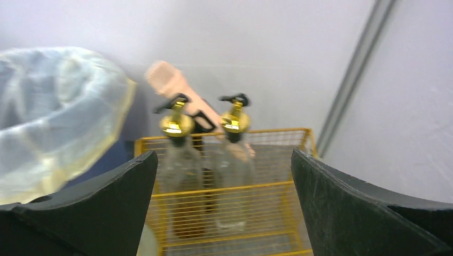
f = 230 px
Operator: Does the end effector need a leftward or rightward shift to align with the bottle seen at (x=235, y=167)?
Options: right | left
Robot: right
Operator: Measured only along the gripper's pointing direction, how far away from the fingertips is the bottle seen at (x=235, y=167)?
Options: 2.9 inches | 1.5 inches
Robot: 2.9 inches
